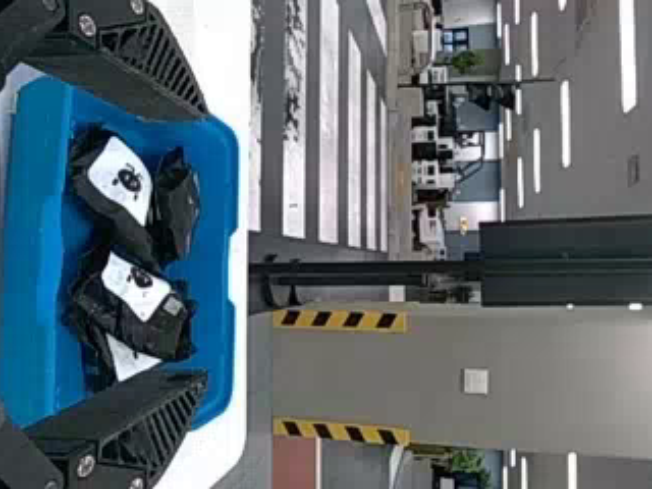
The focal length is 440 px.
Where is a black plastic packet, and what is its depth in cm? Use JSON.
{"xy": [174, 192], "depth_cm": 43.3}
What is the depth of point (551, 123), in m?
7.182
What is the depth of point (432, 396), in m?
2.399
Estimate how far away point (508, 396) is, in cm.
232.5
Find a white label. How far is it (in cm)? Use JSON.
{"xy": [119, 174], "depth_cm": 38.1}
